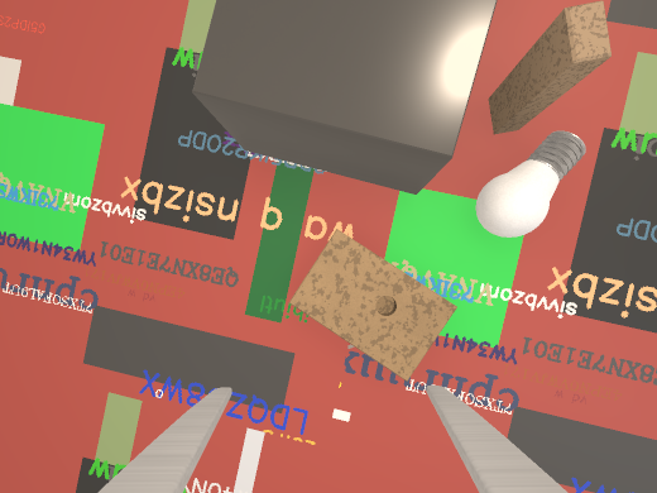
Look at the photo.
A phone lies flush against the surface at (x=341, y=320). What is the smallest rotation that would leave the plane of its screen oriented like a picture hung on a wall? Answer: 90 deg
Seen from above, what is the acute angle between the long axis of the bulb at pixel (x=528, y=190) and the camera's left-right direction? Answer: 48 deg
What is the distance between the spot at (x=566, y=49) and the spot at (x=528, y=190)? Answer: 1.8 in
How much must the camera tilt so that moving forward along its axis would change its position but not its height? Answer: 85 deg
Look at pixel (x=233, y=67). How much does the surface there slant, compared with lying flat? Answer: 0 deg
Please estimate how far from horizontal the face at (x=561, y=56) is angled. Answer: 90 deg
